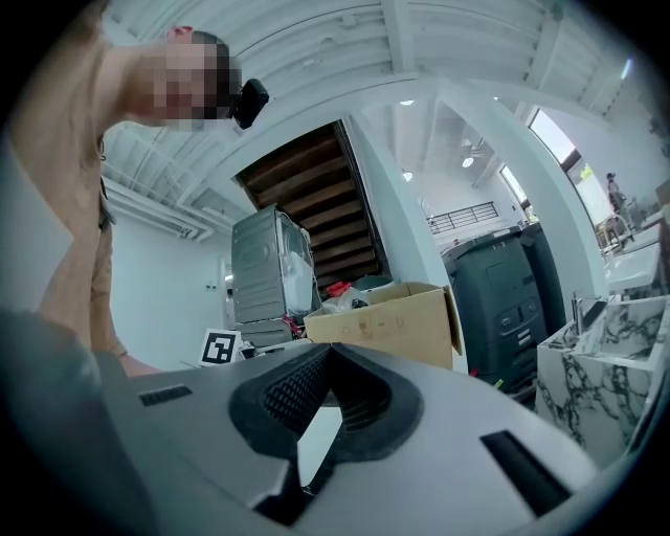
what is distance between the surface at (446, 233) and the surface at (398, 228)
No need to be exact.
549 cm
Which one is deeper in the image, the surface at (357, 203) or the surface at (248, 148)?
the surface at (357, 203)
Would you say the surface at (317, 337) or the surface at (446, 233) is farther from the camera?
the surface at (446, 233)
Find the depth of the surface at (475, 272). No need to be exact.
70 cm
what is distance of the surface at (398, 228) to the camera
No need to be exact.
105 cm
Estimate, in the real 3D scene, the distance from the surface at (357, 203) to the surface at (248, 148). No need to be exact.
134 cm
